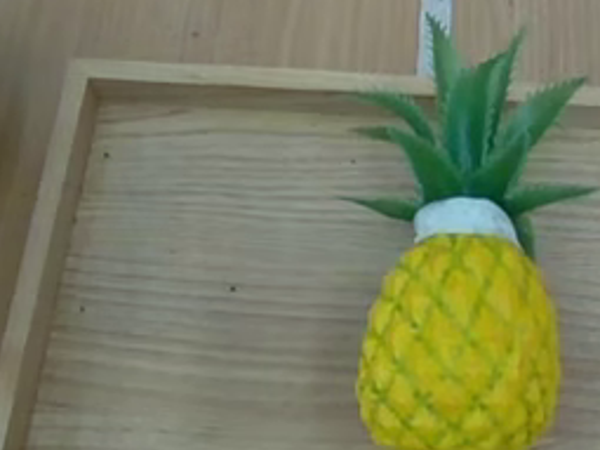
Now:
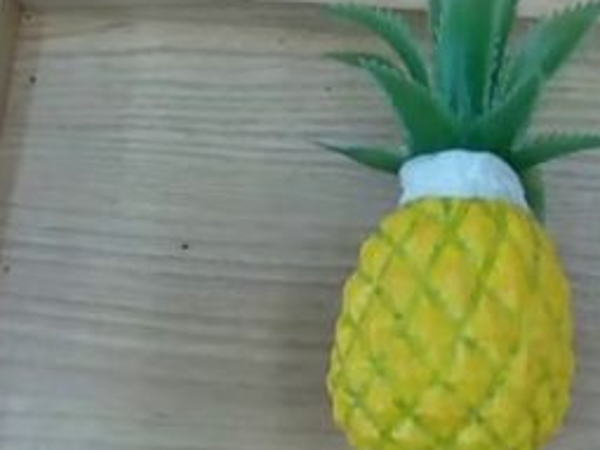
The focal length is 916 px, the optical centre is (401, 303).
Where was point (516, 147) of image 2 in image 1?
[508, 195]
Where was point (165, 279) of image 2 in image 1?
[216, 316]
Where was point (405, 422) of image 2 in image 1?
[421, 411]
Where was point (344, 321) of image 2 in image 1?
[370, 334]
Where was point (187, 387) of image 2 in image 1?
[233, 405]
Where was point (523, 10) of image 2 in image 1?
[514, 93]
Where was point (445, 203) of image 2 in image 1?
[452, 238]
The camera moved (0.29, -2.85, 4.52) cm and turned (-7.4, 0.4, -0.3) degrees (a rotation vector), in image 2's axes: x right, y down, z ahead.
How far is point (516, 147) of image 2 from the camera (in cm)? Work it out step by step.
In image 1: (508, 195)
Lens distortion: small
With the camera's turn undone = (508, 195) rotated by (7.4, -0.4, 0.3) degrees = (505, 73)
Parallax in y = 73 − 147 = -74 px
Pixels from centre = 73 − 303 = -230 px
Depth = (focal length × move down − pixels from centre × move ahead) ÷ parallax = (916 × (-2.85) − (-230) × 4.52) ÷ (-74) = (-2610.6 − (-1039.6)) ÷ (-74) = -1571 ÷ (-74) = 21.2 cm
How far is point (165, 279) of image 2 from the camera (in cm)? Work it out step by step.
In image 1: (216, 316)
Lens distortion: small
With the camera's turn undone = (216, 316) rotated by (7.4, -0.4, 0.3) degrees = (208, 196)
Parallax in y = 196 − 279 = -83 px
Pixels from centre = 196 − 303 = -107 px
Depth = (focal length × move down − pixels from centre × move ahead) ÷ parallax = (916 × (-2.85) − (-107) × 4.52) ÷ (-83) = (-2610.6 − (-483.64)) ÷ (-83) = -2126.96 ÷ (-83) = 25.6 cm
